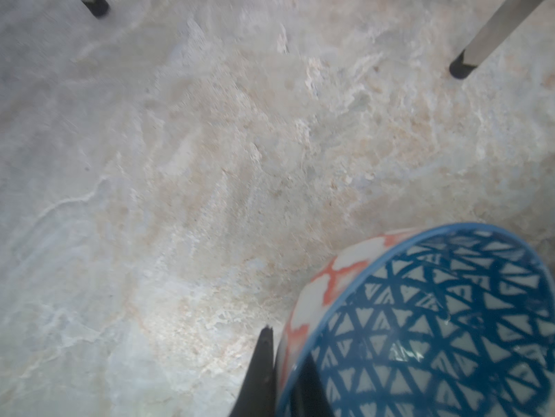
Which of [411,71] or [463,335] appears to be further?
[411,71]

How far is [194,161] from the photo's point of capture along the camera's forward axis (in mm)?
186

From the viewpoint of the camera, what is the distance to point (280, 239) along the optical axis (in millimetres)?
174

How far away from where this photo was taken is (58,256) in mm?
182

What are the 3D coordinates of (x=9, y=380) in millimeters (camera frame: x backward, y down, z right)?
(-172, 118, -196)

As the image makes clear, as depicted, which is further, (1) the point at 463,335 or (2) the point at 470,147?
(2) the point at 470,147

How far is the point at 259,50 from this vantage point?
19.5cm

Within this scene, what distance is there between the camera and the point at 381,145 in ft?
0.588

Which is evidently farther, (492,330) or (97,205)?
(97,205)

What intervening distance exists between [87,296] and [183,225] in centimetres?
8.6

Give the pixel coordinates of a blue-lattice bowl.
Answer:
(434,325)

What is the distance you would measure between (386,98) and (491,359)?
166 mm

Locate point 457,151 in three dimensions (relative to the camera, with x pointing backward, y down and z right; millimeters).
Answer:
(-175, -40, 137)

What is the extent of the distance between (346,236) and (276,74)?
0.135 meters

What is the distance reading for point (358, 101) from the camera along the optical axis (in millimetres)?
185

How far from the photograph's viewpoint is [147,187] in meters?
0.185

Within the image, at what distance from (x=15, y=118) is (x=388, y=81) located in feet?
1.020

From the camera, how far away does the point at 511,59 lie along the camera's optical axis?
18.2cm
